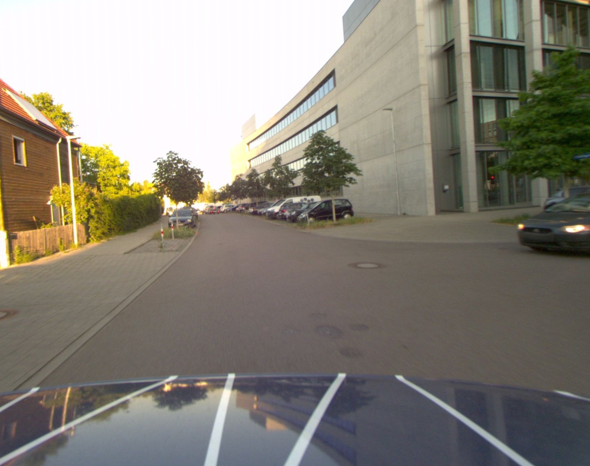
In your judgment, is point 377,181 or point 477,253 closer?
point 477,253

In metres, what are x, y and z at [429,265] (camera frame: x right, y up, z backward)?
(3.07, -0.75, -8.65)

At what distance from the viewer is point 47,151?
15030 mm

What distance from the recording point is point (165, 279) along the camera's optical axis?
7.49 meters

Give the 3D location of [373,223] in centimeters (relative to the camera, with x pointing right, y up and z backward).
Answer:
(423, 62, -1992)

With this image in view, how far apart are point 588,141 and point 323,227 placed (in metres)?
10.8

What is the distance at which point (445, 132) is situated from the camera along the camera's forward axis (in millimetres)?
23589

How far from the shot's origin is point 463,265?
8.50 m

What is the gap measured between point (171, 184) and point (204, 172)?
246cm

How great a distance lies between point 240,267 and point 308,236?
7.33 metres

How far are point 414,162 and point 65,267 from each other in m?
19.8

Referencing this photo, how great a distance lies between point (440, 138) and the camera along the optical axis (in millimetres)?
23627

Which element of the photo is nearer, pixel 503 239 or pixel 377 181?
pixel 503 239

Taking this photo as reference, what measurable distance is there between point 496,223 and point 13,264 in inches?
745

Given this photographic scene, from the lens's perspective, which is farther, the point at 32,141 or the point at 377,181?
the point at 377,181

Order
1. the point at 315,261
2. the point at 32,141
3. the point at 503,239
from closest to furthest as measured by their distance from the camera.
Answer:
the point at 315,261
the point at 503,239
the point at 32,141

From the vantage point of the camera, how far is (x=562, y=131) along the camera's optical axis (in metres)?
14.2

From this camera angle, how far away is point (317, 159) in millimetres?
19969

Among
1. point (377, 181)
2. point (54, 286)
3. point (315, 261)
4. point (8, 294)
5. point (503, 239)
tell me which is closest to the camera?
point (8, 294)

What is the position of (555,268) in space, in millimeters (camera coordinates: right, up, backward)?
(5223, -697, -8054)

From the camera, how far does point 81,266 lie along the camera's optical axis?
8.82 metres

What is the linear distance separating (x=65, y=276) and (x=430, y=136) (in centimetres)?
1996

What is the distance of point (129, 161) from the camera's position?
94.1 feet
